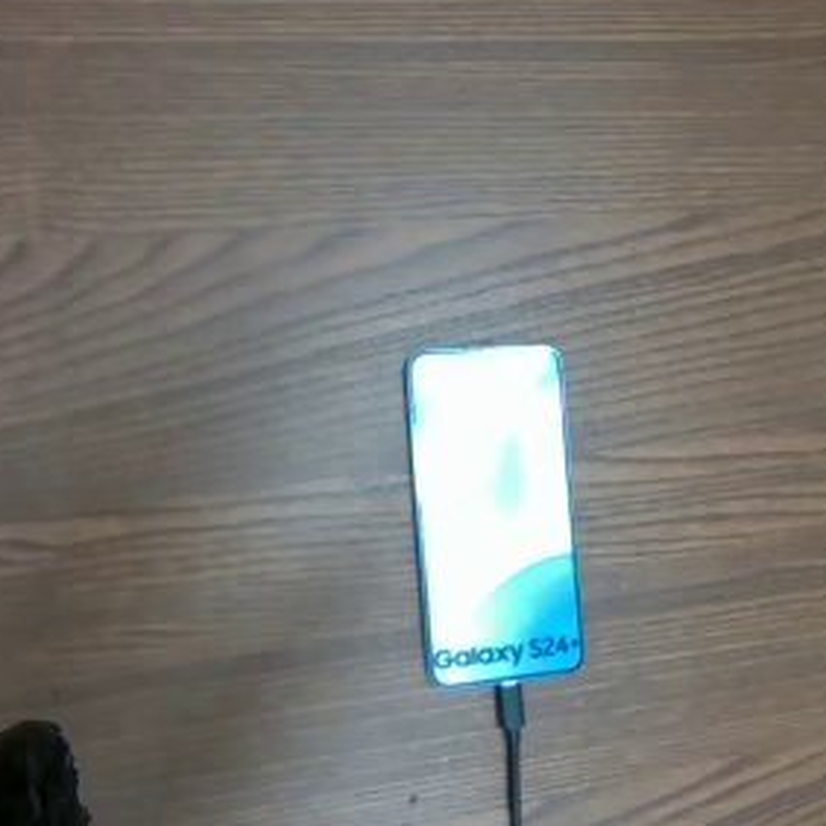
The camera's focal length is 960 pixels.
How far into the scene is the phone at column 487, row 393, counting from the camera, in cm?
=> 46 centimetres, roughly.
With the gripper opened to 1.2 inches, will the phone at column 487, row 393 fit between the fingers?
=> No.
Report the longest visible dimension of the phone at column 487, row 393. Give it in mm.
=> 158 millimetres end to end.
